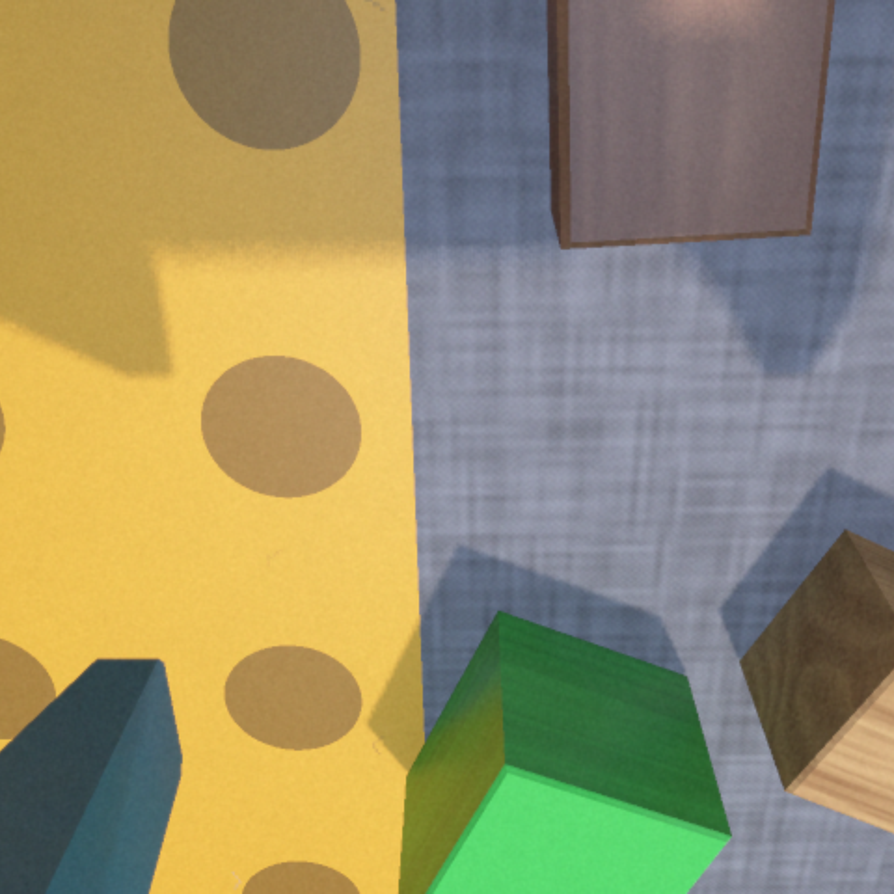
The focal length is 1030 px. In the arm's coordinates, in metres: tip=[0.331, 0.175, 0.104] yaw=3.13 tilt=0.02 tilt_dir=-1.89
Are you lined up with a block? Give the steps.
Block: pixel (561, 775)
Where the gripper would land: (536, 456)
Gap right in the picture ≈ 0.002 m
Gap up in the picture ≈ -0.033 m
Picture right, in the arm's axes = (cos(yaw), sin(yaw)) = (cos(3.13), sin(3.13)) = (-1.000, 0.012)
Picture up, in the arm's axes = (-sin(yaw), cos(yaw)) = (-0.012, -1.000)
Move = gap right * picture right + gap up * picture up = 0.002 * (-1.000, 0.012) + (-0.033) * (-0.012, -1.000) = (-0.002, 0.033) m
New position = tip + move = (0.331, 0.175) + (-0.002, 0.033) = (0.329, 0.208) m
Distance to move = sqrt((-0.002)^2 + 0.033^2) = 0.033 m
Lined up (within 0.02 m)? 0.033 >= 0.02, so no
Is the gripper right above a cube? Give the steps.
Cube: pixel (876, 686)
Where the gripper would land: (536, 456)
Gap right in the picture ≈ 0.047 m
Gap up in the picture ≈ -0.020 m
Picture right, in the arm's axes = (cos(yaw), sin(yaw)) = (cos(3.13), sin(3.13)) = (-1.000, 0.012)
Picture up, in the arm's axes = (-sin(yaw), cos(yaw)) = (-0.012, -1.000)
Move = gap right * picture right + gap up * picture up = 0.047 * (-1.000, 0.012) + (-0.020) * (-0.012, -1.000) = (-0.047, 0.021) m
New position = tip + move = (0.331, 0.175) + (-0.047, 0.021) = (0.284, 0.196) m
Distance to move = sqrt((-0.047)^2 + 0.021^2) = 0.051 m
Lined up (within 0.02 m)? 0.051 >= 0.02, so no
